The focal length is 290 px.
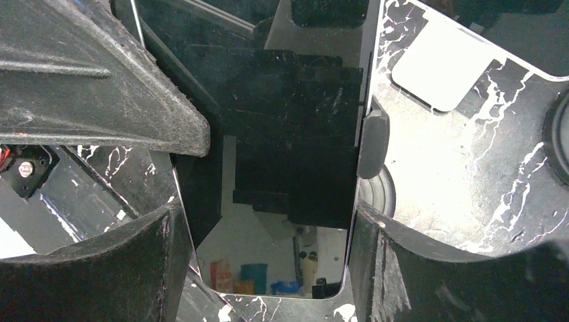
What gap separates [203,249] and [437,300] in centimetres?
9.4

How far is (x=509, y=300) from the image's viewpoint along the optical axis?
44 mm

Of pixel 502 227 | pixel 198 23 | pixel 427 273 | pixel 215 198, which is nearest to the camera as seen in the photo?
pixel 427 273

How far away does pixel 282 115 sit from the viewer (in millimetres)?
95

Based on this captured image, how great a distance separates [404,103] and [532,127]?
109mm

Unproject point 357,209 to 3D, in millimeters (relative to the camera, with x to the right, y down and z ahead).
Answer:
(29, 18, 117)

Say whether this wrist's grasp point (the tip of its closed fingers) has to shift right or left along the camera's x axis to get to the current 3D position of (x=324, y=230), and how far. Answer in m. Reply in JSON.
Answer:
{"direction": "right", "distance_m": 0.024}

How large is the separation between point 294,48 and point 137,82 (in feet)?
0.151

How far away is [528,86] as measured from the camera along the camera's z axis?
0.255m

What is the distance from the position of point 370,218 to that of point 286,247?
37 mm

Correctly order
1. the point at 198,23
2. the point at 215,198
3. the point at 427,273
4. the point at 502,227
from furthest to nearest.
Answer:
the point at 502,227, the point at 215,198, the point at 198,23, the point at 427,273

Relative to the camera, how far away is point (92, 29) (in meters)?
0.074

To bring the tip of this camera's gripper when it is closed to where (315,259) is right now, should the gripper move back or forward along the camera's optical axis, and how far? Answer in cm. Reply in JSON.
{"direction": "back", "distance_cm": 2.6}

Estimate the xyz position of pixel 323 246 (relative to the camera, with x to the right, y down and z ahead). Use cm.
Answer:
(1.6, 3.4, 12.0)

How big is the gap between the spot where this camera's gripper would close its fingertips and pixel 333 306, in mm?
185

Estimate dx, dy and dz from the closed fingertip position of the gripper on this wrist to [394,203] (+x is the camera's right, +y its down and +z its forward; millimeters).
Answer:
(111, 20, 123)

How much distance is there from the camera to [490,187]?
25.6 cm

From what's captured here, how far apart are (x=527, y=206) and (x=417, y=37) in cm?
17.9

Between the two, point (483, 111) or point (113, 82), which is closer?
point (113, 82)

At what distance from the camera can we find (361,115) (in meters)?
0.094

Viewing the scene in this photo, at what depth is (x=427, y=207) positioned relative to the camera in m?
0.266

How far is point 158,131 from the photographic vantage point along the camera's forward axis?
90 millimetres

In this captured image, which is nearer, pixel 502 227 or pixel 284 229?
pixel 284 229

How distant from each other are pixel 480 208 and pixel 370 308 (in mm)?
213

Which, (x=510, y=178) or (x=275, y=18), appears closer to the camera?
(x=275, y=18)

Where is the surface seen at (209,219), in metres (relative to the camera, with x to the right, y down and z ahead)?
(-0.030, 0.022, 0.116)

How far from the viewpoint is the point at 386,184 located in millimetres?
275
